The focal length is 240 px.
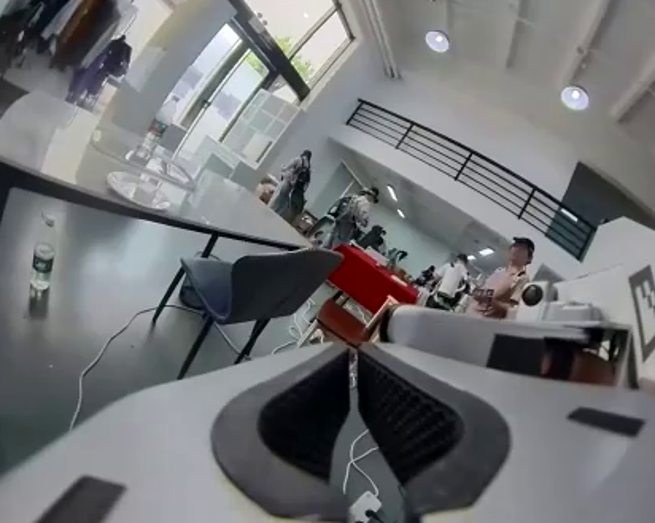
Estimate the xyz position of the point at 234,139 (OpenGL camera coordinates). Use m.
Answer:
(-1.542, 1.923, -3.435)

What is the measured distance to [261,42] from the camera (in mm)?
2892

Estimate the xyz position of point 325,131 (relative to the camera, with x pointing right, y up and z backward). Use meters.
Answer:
(-0.095, 3.045, -5.086)

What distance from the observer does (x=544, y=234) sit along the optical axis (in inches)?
141.27

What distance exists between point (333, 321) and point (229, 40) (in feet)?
13.852

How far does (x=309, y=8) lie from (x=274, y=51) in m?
1.187

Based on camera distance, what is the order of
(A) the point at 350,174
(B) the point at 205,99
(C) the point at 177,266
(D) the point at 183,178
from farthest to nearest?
(A) the point at 350,174 > (B) the point at 205,99 > (C) the point at 177,266 > (D) the point at 183,178

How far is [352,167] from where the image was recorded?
22.122 ft

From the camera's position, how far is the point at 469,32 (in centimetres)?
317.9

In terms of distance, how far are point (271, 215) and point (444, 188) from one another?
416.6 cm

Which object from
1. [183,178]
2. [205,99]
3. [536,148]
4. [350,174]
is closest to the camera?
[183,178]

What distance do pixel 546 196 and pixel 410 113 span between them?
348.1 centimetres

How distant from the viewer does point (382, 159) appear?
186.15 inches

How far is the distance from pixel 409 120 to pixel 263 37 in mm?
3544

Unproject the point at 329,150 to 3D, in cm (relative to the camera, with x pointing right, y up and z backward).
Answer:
(3.1, 281.3, -563.8)

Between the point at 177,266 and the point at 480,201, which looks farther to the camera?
the point at 480,201

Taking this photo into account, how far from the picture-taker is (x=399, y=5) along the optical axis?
3.430 meters

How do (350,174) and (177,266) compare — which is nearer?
(177,266)

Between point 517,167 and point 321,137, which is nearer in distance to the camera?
point 517,167

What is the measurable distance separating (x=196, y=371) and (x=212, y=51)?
4102mm

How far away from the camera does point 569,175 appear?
3.313 m

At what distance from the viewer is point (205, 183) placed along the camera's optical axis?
0.912 metres

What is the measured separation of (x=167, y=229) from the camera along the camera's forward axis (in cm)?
187.0
